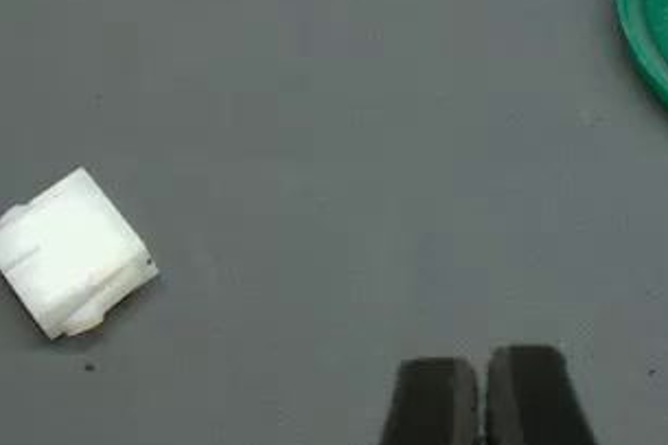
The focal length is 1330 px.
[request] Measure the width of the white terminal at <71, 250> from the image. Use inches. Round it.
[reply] 1 inch
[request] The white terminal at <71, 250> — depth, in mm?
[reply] I'd say 253 millimetres.
